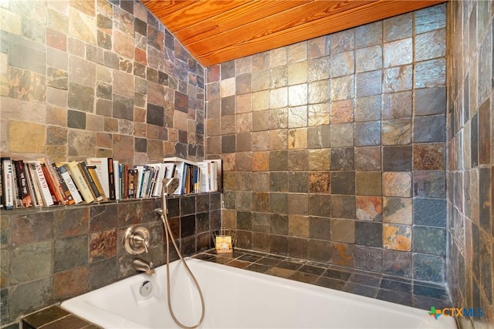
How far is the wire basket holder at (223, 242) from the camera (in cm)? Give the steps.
Endpoints: (223, 227), (223, 253)
True span: about 19.3 cm
Span in the image = 253 - 227 = 26 px
Focal length: about 240 px
Depth = focal length * true span / span in the image = 240 * 19.3 / 26 = 178.2 cm
